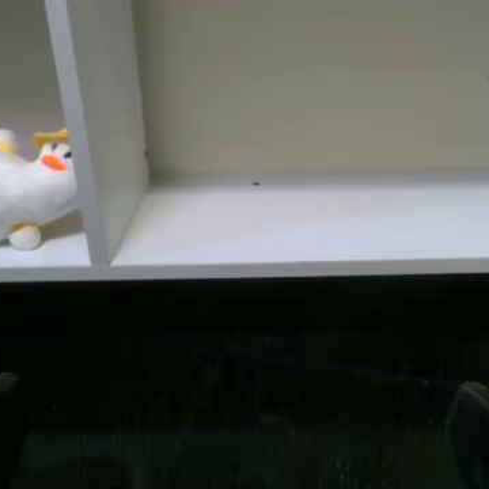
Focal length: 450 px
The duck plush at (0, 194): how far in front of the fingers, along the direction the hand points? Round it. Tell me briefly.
Approx. 22 cm.

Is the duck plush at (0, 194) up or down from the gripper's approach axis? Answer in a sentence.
Go down.

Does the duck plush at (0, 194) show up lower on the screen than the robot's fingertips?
No.

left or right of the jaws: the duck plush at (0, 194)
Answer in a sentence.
I'm going with left.

